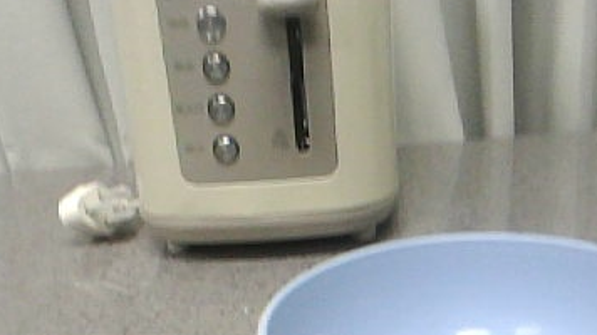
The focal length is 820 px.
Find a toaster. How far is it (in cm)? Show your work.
Pixel: (254, 66)
Endpoints: (121, 79), (390, 68)
Apparent span = sqrt((390 - 121)^2 + (79 - 68)^2) = 269 px
Physical span: about 14.0 cm
Distance from the camera = focal length * physical span / apparent span = 820 * 14.0 / 269 = 42.7 cm
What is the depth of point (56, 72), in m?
0.661
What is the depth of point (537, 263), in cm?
29.7
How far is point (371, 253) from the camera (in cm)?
29.5
